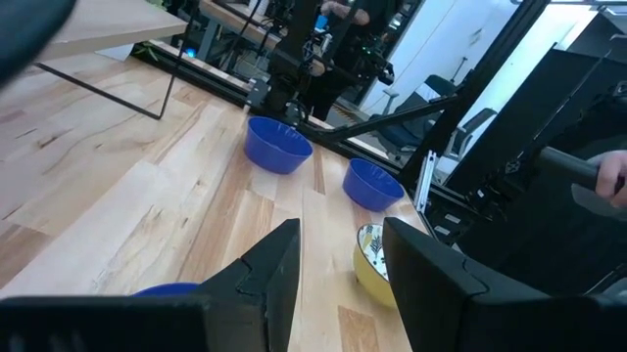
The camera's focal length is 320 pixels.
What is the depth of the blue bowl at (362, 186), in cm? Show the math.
True span ≈ 10.0 cm
Edges: (347, 172), (394, 201)
Apparent span = √((394 − 347)² + (201 − 172)²) = 55 px
Depth = focal length × true span / apparent span = 320 × 10.0 / 55 = 58.2 cm
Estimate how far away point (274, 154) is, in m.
0.495
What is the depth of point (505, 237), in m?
2.397
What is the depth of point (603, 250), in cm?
182.0
